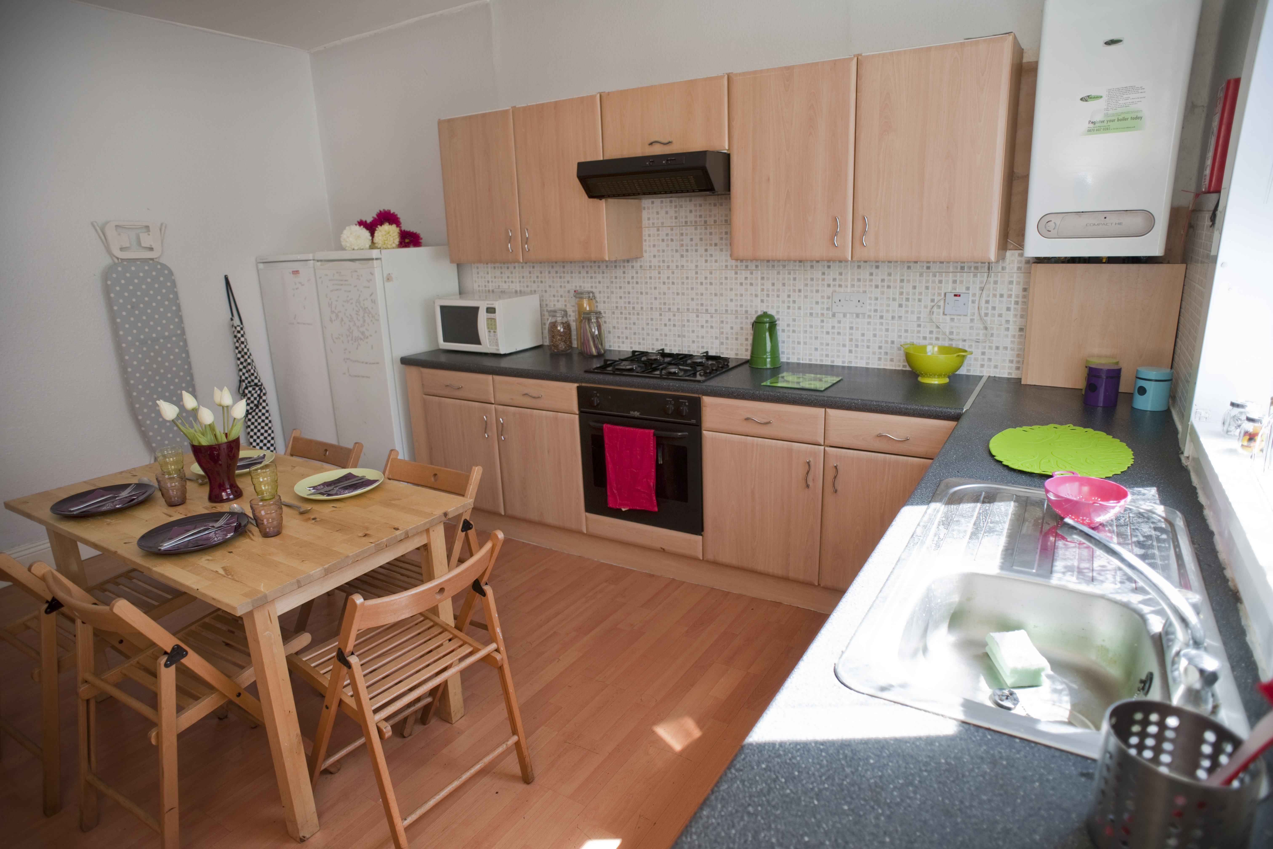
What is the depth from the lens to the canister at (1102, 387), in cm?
229.6
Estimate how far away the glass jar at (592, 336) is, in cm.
352.0
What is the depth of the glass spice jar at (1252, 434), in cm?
151.4
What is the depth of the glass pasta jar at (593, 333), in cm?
352.0
